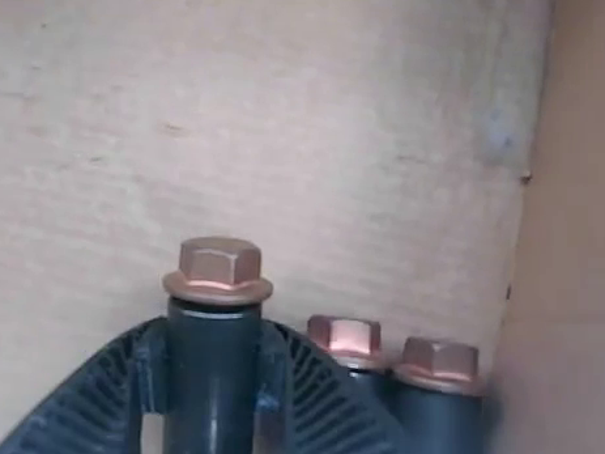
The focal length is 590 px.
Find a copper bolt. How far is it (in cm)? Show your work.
Position in the image: (217, 272)
Edges: (174, 271), (260, 271)
Apparent size = 260 − 174 = 86 px
Actual size ≈ 1.7 cm
Depth = focal length × actual size ÷ apparent size = 590 × 1.7 ÷ 86 = 11.7 cm
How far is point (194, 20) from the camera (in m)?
0.173
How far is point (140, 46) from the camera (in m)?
0.173
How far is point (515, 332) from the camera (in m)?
0.141
